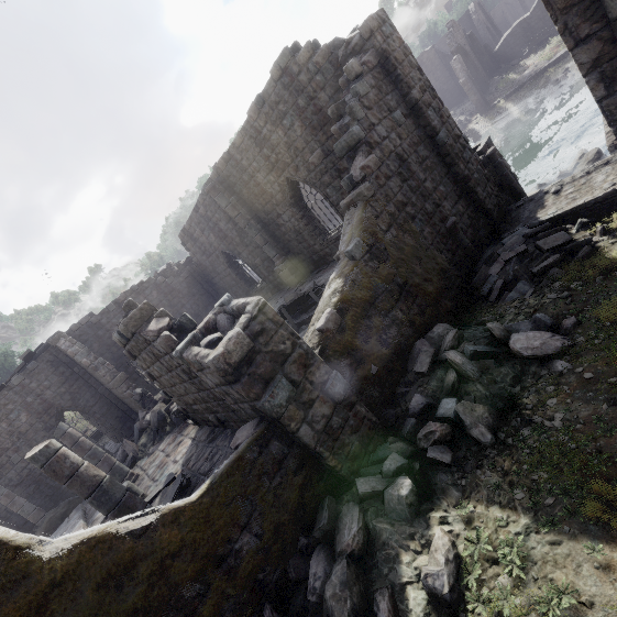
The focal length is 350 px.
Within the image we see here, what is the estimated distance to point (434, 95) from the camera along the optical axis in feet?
36.3

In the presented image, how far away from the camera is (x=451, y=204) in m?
10.8

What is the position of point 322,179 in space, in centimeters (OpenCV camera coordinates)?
(59, -518, 1436)

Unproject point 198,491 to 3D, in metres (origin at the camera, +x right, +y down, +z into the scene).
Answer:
(-1.65, 2.74, 5.21)

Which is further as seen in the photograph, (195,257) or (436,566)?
(195,257)

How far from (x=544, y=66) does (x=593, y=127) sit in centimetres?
1364

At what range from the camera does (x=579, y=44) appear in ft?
23.9

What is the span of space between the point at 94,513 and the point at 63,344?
27.2ft

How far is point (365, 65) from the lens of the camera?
993 centimetres

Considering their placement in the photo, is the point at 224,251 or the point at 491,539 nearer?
the point at 491,539

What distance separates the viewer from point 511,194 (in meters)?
13.1

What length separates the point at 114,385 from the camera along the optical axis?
1723 cm

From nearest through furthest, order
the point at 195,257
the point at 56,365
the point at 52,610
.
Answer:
the point at 52,610 < the point at 56,365 < the point at 195,257

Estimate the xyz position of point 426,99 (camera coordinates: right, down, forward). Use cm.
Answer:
(354, -626, 1072)

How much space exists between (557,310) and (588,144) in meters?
18.7

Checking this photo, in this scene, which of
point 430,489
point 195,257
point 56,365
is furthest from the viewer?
point 195,257

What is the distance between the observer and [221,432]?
1024cm

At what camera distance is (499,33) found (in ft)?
151

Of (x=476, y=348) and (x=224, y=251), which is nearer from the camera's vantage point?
(x=476, y=348)

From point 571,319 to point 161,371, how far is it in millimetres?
9363

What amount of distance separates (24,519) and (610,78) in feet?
93.4

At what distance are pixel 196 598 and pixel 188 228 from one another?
67.0 feet

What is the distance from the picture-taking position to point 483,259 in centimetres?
1036
